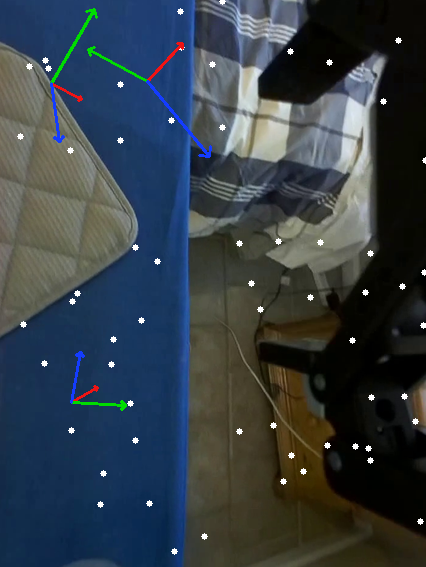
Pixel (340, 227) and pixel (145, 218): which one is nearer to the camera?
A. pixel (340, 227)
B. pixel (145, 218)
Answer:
B. pixel (145, 218)
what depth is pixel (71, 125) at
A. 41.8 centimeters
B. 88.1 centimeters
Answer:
A. 41.8 centimeters
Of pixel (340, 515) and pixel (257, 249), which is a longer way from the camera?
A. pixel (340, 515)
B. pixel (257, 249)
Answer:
A. pixel (340, 515)
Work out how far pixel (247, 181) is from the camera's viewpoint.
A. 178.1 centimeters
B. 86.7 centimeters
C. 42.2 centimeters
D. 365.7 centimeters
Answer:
B. 86.7 centimeters
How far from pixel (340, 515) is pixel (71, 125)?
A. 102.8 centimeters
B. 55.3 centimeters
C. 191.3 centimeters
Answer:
C. 191.3 centimeters
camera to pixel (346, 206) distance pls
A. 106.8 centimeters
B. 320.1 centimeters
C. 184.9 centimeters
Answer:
A. 106.8 centimeters
